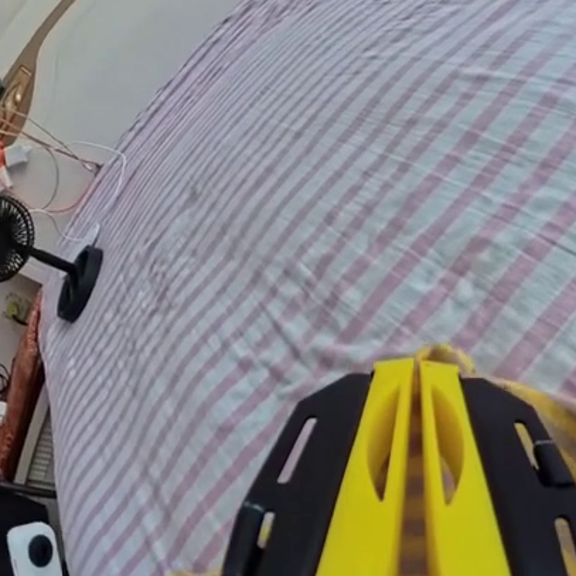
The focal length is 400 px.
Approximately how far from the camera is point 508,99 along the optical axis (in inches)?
11.67

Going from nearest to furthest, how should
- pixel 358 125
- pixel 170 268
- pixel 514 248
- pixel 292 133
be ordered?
pixel 514 248 → pixel 358 125 → pixel 292 133 → pixel 170 268

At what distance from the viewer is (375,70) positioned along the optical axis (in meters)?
0.469

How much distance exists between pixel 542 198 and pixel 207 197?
0.497 meters

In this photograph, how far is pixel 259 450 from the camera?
0.319m

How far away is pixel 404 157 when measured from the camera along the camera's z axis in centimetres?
35.1

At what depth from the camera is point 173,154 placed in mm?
878

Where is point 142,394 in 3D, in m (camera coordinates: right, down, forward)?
(-0.204, 0.133, 0.528)

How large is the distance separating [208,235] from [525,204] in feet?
1.368

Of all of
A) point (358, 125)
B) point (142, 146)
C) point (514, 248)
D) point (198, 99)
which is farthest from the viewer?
point (142, 146)

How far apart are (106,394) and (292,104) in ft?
1.744

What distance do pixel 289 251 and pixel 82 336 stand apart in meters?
0.664

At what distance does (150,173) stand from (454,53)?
742 millimetres

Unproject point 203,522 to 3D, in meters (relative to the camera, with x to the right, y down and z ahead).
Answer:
(-0.093, 0.212, 0.338)

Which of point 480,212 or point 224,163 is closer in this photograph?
point 480,212

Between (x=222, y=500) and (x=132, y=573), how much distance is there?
0.236m

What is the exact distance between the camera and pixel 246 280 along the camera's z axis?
44.2 cm

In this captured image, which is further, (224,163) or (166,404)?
(224,163)

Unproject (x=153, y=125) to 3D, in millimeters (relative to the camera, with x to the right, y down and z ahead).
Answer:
(-419, -482, 1160)

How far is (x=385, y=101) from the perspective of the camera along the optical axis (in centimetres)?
41.9

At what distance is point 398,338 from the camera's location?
0.268 m

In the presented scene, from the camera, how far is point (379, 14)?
55.6 cm
